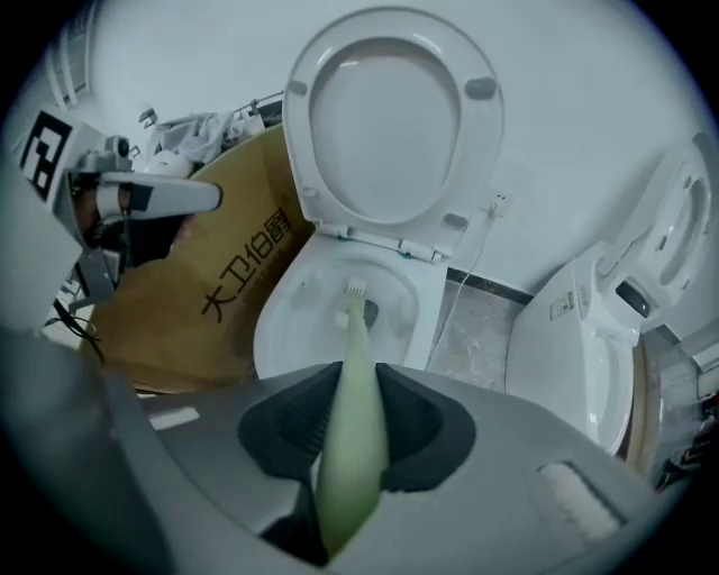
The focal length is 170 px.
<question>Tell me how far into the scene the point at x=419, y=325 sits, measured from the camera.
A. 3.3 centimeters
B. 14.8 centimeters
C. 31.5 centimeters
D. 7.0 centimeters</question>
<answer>C. 31.5 centimeters</answer>
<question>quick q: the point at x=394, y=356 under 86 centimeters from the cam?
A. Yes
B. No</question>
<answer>A. Yes</answer>
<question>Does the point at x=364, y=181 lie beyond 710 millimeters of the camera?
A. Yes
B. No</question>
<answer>B. No</answer>
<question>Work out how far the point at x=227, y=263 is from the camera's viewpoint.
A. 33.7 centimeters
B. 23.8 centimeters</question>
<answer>A. 33.7 centimeters</answer>
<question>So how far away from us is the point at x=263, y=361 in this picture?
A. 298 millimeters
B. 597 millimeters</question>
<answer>A. 298 millimeters</answer>
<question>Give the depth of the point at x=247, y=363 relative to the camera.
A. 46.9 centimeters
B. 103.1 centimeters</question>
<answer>A. 46.9 centimeters</answer>
